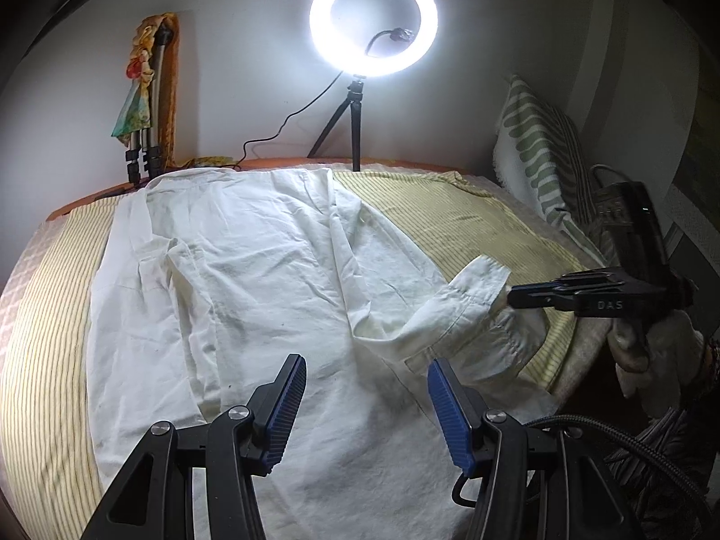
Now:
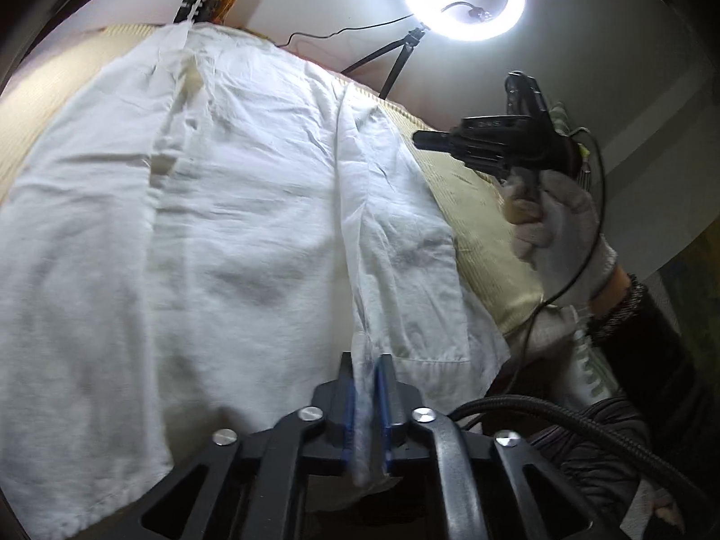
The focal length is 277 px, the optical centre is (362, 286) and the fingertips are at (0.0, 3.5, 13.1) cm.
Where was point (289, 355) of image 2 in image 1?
[375, 511]
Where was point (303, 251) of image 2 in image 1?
[356, 431]
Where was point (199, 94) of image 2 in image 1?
[196, 300]
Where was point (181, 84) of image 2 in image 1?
[174, 292]
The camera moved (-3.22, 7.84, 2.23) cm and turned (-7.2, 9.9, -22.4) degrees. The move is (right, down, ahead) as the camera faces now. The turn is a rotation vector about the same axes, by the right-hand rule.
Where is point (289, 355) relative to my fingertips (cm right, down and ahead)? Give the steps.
Same point in image 1: (375, 511)
Lens distortion: too large to triangulate
Depth by eye: about 11.2 cm
Right of the camera: about -3.1 cm
Down from the camera: about 2.9 cm
From the fingertips = (right, down, depth) - fingertips = (-3.1, 2.9, 11.2) - (0.0, 3.5, 13.1) = (-3.1, -0.6, -1.9) cm
Between the fingers? maybe
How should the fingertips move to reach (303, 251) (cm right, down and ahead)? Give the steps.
Same point in image 1: (356, 431)
Lens distortion: too large to triangulate
Depth by eye: about 14.4 cm
Right of the camera = (x - centre x) * depth / focal length = (303 - 362) * 14.4 / 277 = -3.1 cm
Down from the camera = (y - centre y) * depth / focal length = (251 - 286) * 14.4 / 277 = -1.8 cm
From the fingertips = (right, down, depth) - fingertips = (-3.1, -1.8, 14.4) - (0.0, 3.5, 13.1) = (-3.1, -5.3, 1.3) cm
Between the fingers? no
